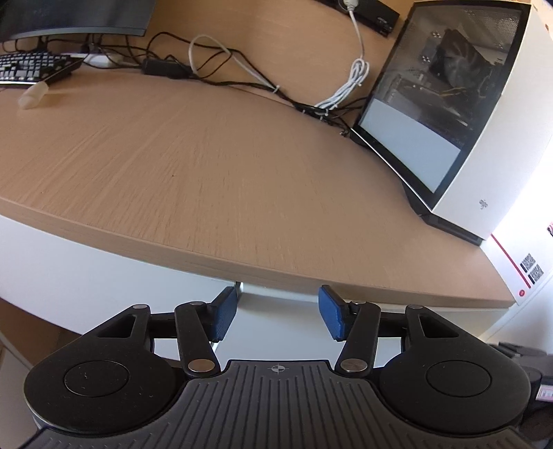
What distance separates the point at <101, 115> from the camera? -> ~22.6 centimetres.
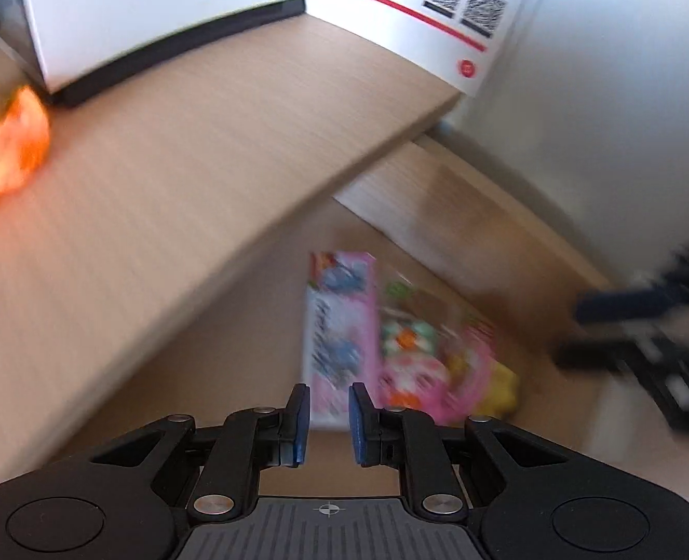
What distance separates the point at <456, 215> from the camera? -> ~24.9 centimetres.
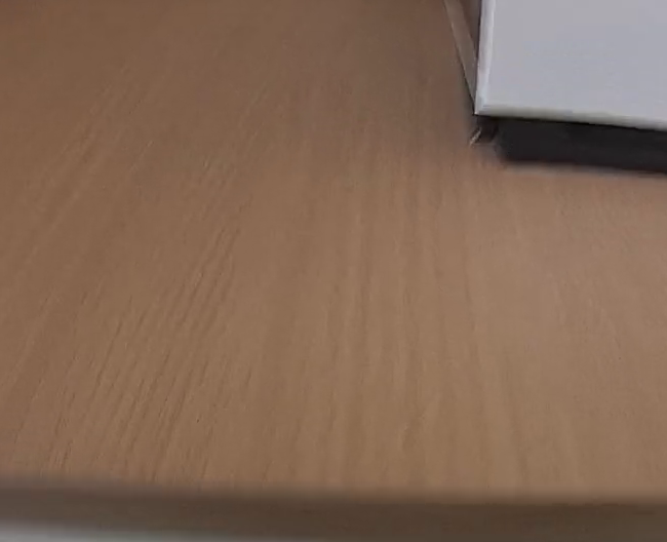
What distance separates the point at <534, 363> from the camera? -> ~16.1 centimetres.
